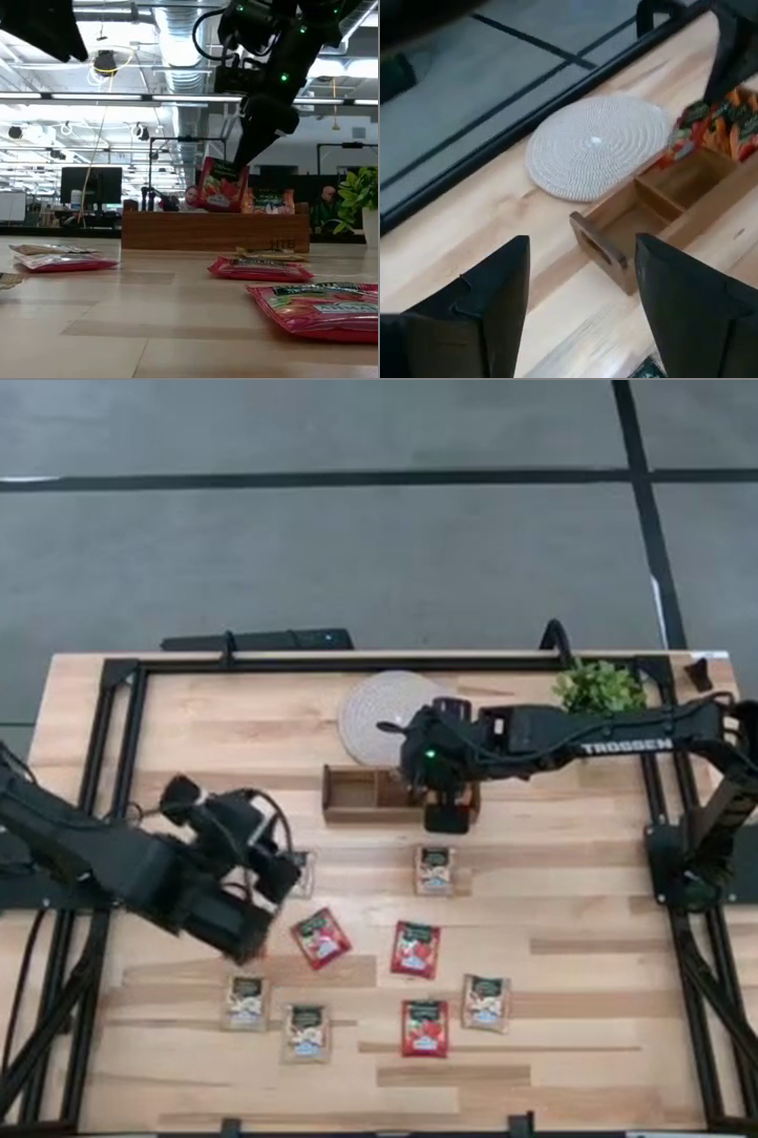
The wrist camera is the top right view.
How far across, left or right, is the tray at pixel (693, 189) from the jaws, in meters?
Best guess: 0.142 meters to the right.
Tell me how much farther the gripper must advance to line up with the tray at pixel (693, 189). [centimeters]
25.5 centimeters along the approach axis.
